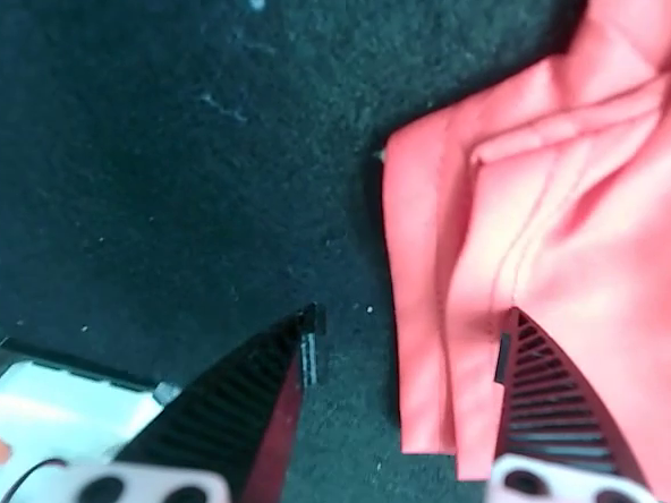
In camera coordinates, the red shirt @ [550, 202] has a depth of 116 mm.
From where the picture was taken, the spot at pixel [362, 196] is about 130 mm away.
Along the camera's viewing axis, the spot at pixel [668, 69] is 98 mm out.
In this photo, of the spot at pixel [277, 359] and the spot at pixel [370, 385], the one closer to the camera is the spot at pixel [277, 359].
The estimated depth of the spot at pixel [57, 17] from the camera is 117 mm.
